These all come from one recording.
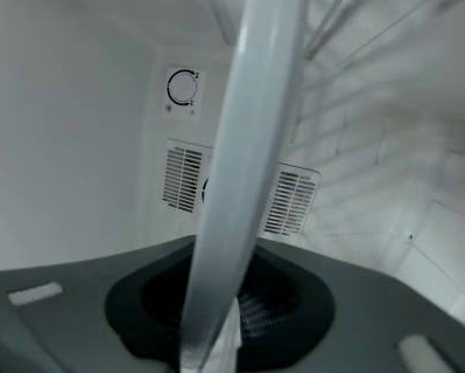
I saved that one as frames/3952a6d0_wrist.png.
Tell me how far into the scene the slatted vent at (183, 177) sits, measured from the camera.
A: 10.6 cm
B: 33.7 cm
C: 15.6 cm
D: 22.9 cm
D
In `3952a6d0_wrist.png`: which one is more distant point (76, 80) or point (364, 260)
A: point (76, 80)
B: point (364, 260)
B
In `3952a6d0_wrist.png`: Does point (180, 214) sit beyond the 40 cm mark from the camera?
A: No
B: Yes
A
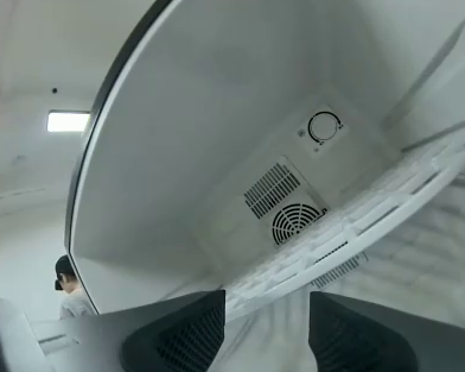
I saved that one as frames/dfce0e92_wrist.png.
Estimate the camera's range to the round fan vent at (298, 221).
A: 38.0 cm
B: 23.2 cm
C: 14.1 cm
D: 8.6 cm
B
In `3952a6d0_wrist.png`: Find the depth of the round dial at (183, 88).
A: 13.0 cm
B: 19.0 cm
B
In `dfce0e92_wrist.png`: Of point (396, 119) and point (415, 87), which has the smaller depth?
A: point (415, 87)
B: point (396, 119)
A
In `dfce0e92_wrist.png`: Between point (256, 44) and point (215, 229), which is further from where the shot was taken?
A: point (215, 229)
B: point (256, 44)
A
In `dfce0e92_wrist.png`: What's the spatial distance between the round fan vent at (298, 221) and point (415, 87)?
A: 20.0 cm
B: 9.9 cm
A
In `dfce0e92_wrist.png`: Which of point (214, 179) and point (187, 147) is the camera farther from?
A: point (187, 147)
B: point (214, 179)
B
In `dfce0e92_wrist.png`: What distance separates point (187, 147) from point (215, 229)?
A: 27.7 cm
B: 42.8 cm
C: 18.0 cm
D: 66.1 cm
C
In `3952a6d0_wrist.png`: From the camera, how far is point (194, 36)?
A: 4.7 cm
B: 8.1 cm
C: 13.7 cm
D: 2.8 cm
C
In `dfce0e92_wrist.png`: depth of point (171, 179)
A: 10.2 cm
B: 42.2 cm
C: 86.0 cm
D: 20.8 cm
D
